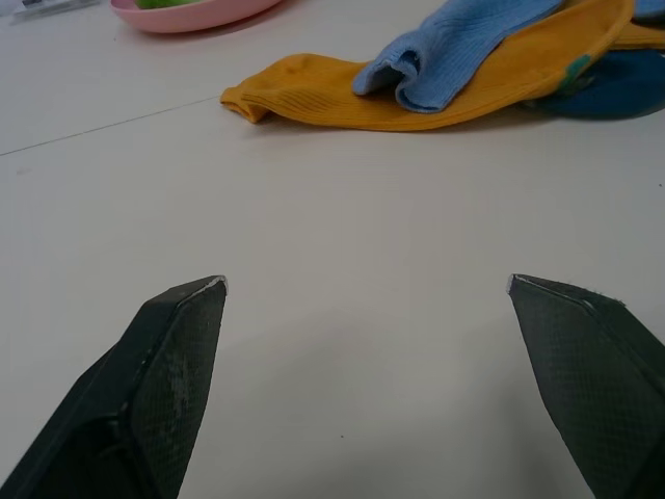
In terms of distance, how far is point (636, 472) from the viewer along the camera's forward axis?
6.1 cm

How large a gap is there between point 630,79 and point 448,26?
0.333ft

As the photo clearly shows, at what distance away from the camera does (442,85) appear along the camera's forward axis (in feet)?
0.731

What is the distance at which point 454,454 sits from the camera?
4.16 inches

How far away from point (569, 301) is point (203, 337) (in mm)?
71

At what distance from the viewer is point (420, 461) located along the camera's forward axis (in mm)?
108

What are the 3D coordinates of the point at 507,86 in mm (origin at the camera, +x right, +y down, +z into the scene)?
(91, -85, 212)

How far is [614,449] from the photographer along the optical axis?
0.065 m

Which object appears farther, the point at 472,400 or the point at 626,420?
the point at 472,400

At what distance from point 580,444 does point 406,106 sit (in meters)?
0.186

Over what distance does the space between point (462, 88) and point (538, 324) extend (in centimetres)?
17.7

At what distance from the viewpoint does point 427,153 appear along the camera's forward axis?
21.2 cm

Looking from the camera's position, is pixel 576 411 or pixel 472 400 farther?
pixel 472 400

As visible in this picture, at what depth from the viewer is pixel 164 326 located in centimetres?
6.7

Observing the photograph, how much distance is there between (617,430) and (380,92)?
0.208 meters

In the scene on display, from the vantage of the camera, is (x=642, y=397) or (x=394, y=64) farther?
(x=394, y=64)

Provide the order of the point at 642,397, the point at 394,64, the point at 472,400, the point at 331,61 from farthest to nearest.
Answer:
1. the point at 331,61
2. the point at 394,64
3. the point at 472,400
4. the point at 642,397

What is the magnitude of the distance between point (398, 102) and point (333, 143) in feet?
0.139

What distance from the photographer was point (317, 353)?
0.431 feet

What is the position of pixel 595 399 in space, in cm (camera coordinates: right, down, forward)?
(4.5, 2.6, 6.9)

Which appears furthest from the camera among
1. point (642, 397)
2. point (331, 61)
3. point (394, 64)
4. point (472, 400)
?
point (331, 61)

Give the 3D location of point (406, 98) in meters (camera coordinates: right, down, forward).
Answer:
(0.040, -0.082, 0.221)

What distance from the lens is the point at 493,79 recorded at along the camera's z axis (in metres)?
0.221
